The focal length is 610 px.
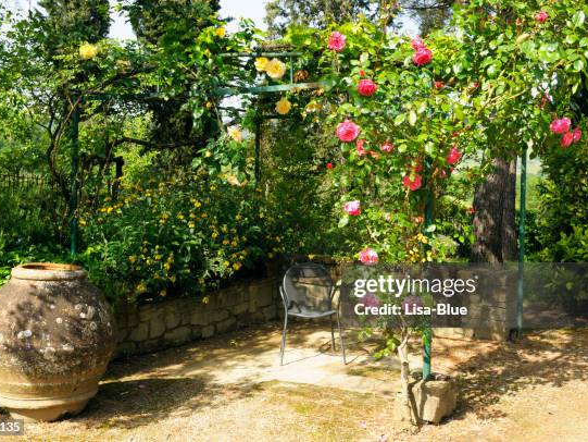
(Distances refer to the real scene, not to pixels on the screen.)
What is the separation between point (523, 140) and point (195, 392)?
2.83m

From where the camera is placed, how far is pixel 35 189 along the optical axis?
217 inches

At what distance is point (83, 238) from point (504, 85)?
3757 millimetres

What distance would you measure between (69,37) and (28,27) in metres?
0.39

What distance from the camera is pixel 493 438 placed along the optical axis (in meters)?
3.58

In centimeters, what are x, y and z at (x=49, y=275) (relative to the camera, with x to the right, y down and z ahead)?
(-150, 34, 372)

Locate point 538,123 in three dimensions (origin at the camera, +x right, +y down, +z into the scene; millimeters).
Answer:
(1530, -609, 3862)

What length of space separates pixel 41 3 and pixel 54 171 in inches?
398

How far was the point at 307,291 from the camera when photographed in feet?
21.7

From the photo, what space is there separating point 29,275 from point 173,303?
193cm

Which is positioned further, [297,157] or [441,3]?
[441,3]

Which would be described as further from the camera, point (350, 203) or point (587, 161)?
point (587, 161)

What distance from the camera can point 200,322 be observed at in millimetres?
5838

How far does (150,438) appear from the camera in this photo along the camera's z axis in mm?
3527

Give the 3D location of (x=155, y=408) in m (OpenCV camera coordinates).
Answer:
(-0.91, 1.23, 3.99)

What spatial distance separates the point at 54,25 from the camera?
607 centimetres

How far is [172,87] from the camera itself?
533cm

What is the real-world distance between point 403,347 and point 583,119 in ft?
12.9

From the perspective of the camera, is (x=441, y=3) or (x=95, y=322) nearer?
(x=95, y=322)

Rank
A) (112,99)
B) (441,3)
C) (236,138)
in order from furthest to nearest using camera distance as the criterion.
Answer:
(441,3)
(112,99)
(236,138)

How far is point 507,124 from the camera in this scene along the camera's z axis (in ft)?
12.7

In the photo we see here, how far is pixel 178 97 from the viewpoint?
240 inches

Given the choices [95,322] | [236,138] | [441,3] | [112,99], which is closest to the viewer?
[95,322]
